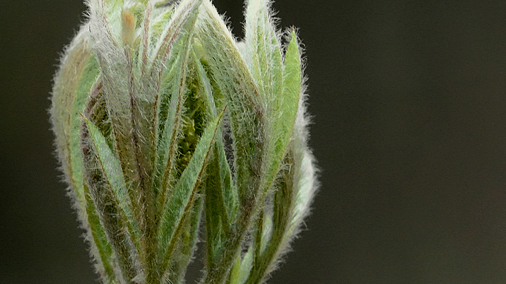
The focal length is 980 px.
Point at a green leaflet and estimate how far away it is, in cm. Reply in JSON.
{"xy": [234, 100], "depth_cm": 7.0}
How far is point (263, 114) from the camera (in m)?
0.07
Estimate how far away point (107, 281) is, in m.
0.08
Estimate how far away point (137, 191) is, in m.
0.07
